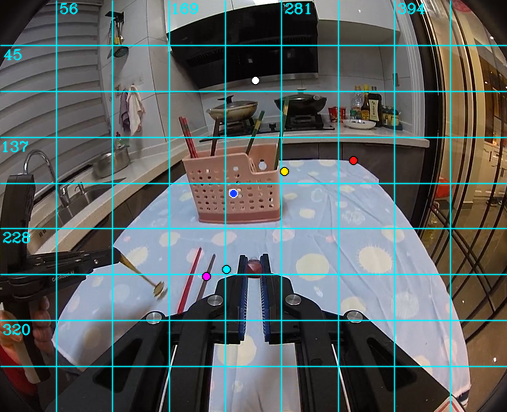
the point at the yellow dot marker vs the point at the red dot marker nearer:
the point at the yellow dot marker
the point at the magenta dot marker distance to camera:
29.1 cm
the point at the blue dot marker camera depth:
38.1 cm
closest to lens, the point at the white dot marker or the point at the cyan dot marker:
the point at the cyan dot marker
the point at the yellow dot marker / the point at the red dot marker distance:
48.5 cm
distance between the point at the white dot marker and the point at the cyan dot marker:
135.4 cm
